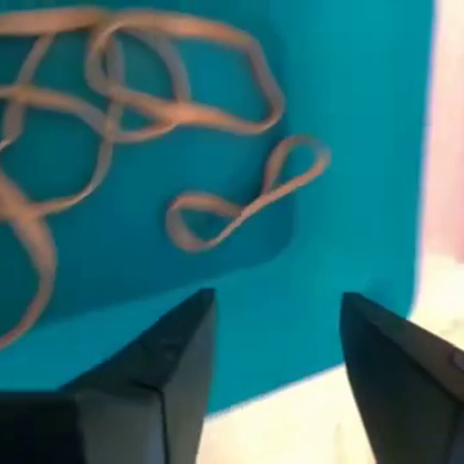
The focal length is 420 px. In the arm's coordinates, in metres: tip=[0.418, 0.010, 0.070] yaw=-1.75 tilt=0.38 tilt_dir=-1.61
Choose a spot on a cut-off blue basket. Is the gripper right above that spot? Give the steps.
Cut-off blue basket: pixel (325, 244)
Where the gripper would land: (204, 228)
Gap right in the picture ≈ 0.050 m
Gap up in the picture ≈ -0.009 m
Picture right, in the arm's axes = (cos(yaw), sin(yaw)) = (cos(-1.75), sin(-1.75)) = (-0.178, -0.984)
Picture up, in the arm's axes = (-sin(yaw), cos(yaw)) = (0.984, -0.178)
Move = gap right × picture right + gap up × picture up = 0.050 × (-0.178, -0.984) + (-0.009) × (0.984, -0.178) = (-0.018, -0.048) m
Target = tip + move = (0.418, 0.010) + (-0.018, -0.048) = (0.400, -0.038) m
Length of the move = √((-0.018)² + (-0.048)²) = 0.051 m
Lined up (within 0.02 m)? 0.051 ≥ 0.02, so no
